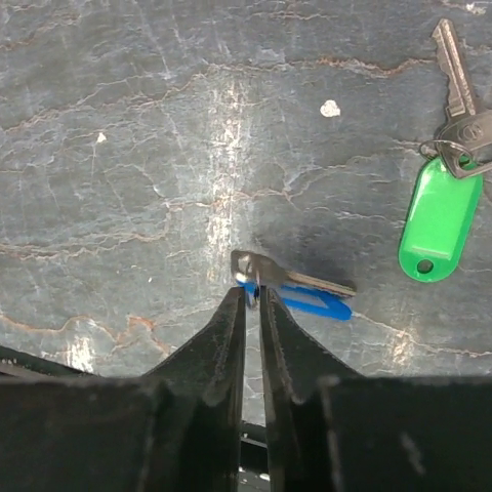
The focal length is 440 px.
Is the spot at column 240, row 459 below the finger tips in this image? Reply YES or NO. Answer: YES.
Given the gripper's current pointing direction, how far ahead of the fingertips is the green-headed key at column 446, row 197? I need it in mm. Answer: 32
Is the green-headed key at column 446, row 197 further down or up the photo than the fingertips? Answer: Up.
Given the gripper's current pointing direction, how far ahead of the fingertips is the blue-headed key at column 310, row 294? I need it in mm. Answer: 20
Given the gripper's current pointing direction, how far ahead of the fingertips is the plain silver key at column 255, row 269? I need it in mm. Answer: 29
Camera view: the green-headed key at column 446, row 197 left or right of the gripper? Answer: right
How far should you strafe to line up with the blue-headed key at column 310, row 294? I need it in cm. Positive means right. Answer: +2.4
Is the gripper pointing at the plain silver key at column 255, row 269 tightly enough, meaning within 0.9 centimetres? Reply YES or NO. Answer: NO.
